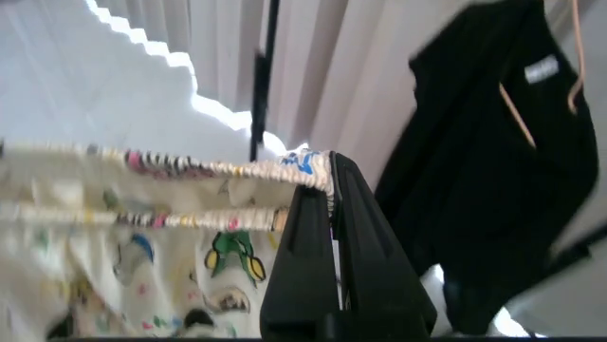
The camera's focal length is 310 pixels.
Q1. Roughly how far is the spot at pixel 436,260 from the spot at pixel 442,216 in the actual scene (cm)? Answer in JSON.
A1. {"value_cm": 9}

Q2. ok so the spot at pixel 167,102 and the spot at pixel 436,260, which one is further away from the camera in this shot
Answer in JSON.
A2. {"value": "spot at pixel 167,102"}

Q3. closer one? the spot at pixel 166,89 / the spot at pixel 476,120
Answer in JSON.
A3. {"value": "spot at pixel 476,120"}

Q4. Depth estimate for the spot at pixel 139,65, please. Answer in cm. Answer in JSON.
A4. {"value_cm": 177}

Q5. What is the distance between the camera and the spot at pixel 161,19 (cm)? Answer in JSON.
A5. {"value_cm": 167}

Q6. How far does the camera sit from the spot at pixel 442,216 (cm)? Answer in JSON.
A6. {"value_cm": 56}

